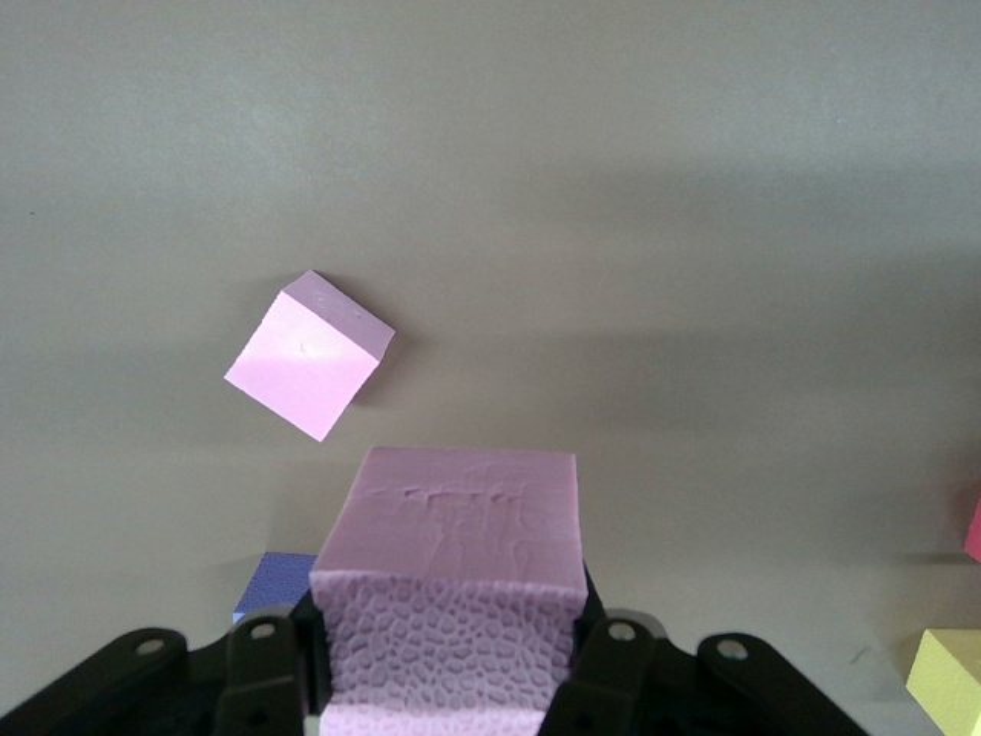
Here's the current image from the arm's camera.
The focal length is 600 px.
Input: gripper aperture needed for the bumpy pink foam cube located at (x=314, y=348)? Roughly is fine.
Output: Around 60 millimeters
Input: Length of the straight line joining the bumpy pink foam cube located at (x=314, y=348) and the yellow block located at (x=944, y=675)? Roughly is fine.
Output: Around 508 millimeters
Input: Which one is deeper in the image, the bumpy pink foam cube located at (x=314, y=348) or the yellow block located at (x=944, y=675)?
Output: The yellow block
